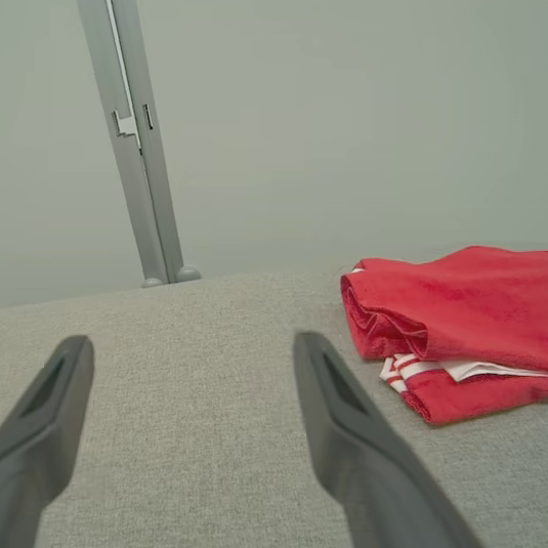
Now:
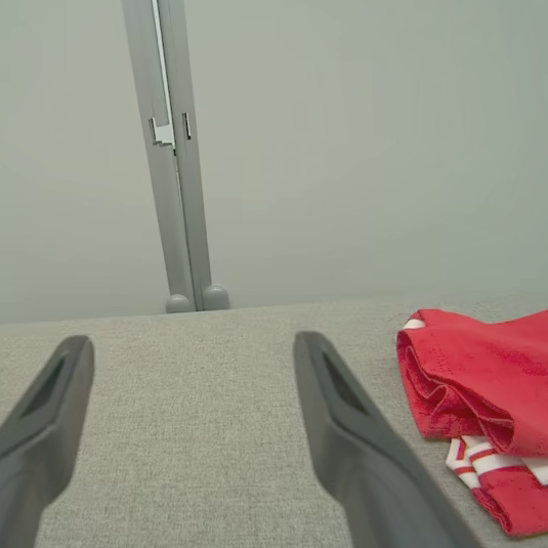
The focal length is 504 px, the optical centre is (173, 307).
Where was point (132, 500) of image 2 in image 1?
[114, 430]
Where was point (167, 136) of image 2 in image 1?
[130, 128]
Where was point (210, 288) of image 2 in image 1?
[182, 270]
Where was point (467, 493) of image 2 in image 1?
[397, 396]
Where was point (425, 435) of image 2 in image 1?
[364, 357]
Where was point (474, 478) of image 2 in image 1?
[402, 384]
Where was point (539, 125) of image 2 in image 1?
[472, 94]
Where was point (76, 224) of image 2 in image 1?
[50, 217]
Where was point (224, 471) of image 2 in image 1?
[193, 401]
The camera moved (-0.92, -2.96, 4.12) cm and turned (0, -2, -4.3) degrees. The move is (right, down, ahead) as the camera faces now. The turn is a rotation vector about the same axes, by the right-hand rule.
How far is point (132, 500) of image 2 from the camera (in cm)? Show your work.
Match in image 1: (114, 430)
Lens distortion: small
With the camera's turn undone = (114, 430) rotated by (0, 2, 4.3) degrees = (123, 425)
Shift in y = 425 − 500 = -75 px
Pixels from centre = 425 − 307 = 118 px
Depth = (focal length × move down − pixels from centre × move ahead) ÷ shift = (504 × (-2.96) − 118 × 4.12) ÷ (-75) = (-1491.84 − 486.16) ÷ (-75) = -1978 ÷ (-75) = 26.4 cm
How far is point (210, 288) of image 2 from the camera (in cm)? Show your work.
Match in image 1: (182, 270)
Lens distortion: small
With the camera's turn undone = (182, 270) rotated by (0, 2, 4.3) degrees = (202, 271)
Shift in y = 271 − 288 = -17 px
Pixels from centre = 271 − 307 = -36 px
Depth = (focal length × move down − pixels from centre × move ahead) ÷ shift = (504 × (-2.96) − (-36) × 4.12) ÷ (-17) = (-1491.84 − (-148.32)) ÷ (-17) = -1343.52 ÷ (-17) = 79.0 cm
